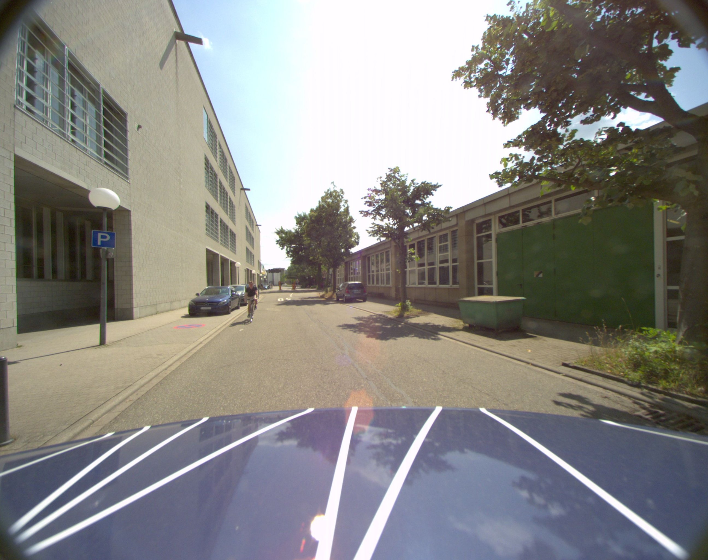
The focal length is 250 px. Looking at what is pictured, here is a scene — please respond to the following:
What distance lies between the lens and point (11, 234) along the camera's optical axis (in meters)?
6.01

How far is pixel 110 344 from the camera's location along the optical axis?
6884mm

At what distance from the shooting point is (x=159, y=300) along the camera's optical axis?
13197 millimetres

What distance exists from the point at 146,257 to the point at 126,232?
1.67m

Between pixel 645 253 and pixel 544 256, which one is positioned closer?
pixel 645 253

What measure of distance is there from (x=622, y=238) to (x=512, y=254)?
3.34 m

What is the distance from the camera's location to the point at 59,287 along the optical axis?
10.4 meters

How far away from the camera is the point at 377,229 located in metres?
13.3

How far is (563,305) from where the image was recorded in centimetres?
807

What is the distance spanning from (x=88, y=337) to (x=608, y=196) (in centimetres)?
1356

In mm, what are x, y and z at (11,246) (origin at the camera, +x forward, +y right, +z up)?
(6009, -8308, 879)

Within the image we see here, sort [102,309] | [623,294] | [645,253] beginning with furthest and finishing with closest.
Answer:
[102,309] → [623,294] → [645,253]

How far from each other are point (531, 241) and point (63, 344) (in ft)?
49.3

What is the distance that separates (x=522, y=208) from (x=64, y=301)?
62.4ft

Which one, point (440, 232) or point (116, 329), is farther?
point (440, 232)

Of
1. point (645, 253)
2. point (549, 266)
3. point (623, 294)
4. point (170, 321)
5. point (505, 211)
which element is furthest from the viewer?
point (170, 321)

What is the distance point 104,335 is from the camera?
813 cm

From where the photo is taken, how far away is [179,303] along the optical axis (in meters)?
15.8

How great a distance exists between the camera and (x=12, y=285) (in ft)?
19.6

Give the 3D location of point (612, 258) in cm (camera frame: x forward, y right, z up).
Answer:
(684, 709, 66)

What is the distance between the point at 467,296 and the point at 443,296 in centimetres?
221

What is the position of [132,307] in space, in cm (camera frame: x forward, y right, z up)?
(1078, -967, -107)

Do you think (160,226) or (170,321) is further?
(160,226)
